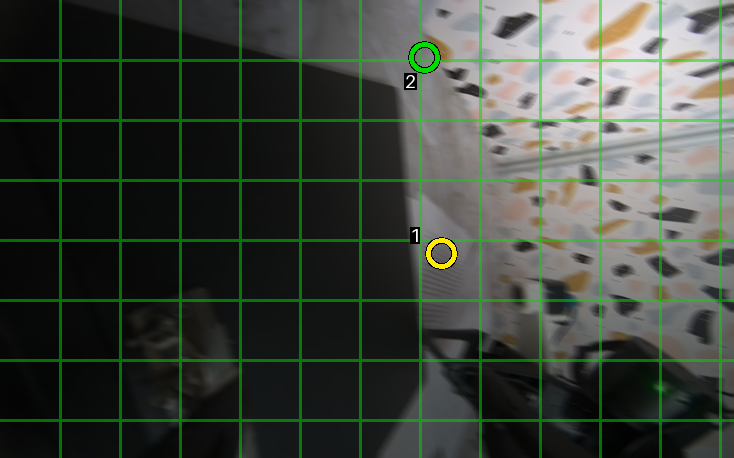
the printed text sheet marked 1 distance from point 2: 0.228 meters.
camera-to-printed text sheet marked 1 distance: 0.352 meters.
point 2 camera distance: 0.304 meters.
